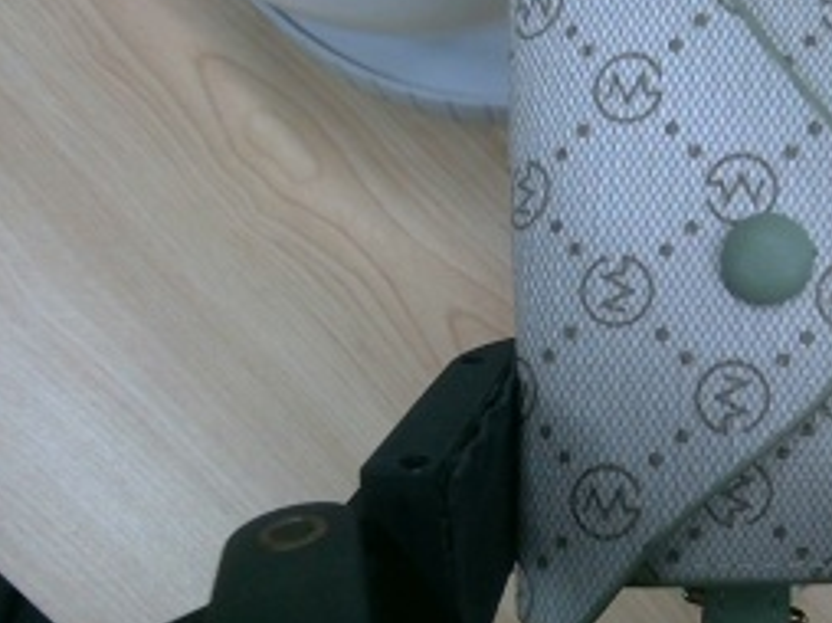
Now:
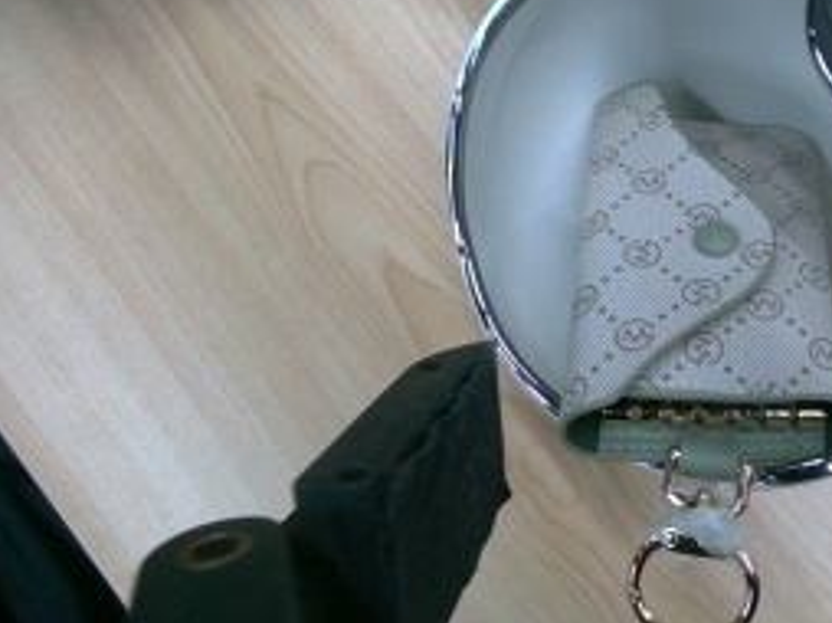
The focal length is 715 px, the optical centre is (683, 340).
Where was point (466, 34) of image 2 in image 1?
out of view
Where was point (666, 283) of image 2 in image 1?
moved
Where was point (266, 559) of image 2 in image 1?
on the gripper
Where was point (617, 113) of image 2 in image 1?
out of view
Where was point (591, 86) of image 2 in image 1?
out of view
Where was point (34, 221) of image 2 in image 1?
out of view
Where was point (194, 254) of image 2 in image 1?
out of view
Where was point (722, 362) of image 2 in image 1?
moved
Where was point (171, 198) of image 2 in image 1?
out of view
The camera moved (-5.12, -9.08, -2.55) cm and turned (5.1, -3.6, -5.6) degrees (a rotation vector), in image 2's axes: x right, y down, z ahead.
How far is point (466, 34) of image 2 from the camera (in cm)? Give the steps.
In image 1: out of view, so can't triangulate
Depth by eye ≈ 24.2 cm
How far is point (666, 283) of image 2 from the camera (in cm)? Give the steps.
In image 1: it moved, so can't triangulate
Depth by eye ≈ 16.1 cm
